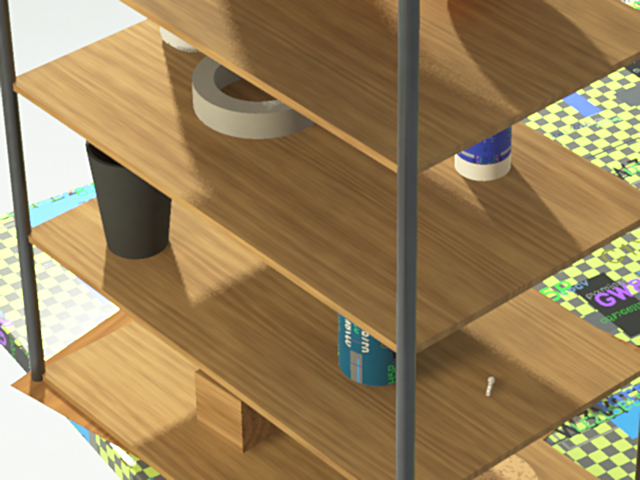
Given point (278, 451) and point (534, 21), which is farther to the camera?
point (278, 451)

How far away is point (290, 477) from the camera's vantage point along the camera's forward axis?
84.11 inches

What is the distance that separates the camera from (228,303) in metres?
2.08

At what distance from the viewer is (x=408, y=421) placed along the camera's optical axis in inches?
71.06

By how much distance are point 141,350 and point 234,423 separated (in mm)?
168

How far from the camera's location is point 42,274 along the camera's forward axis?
239.0 centimetres

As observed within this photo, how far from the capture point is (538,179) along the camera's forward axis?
6.390 ft

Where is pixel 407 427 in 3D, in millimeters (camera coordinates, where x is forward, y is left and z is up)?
(1808, -63, -136)

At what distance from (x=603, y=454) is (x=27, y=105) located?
187.0 centimetres

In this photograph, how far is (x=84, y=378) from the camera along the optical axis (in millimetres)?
2249

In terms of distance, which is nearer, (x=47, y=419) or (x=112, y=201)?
(x=112, y=201)

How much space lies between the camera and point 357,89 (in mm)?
1768

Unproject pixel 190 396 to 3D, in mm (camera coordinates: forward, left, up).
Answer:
(2226, 115, -139)

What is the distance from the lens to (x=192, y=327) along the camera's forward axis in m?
2.06

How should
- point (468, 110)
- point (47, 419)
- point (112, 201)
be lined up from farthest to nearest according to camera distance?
1. point (47, 419)
2. point (112, 201)
3. point (468, 110)

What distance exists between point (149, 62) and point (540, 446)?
47.3 cm

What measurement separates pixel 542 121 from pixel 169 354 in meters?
0.54

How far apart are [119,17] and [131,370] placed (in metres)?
1.88

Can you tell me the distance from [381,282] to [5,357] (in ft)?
5.20

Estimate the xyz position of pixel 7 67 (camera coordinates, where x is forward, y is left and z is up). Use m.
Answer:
(2.061, 0.258, 0.142)

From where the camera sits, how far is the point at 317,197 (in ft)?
6.34

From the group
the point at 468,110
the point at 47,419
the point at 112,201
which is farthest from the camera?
the point at 47,419
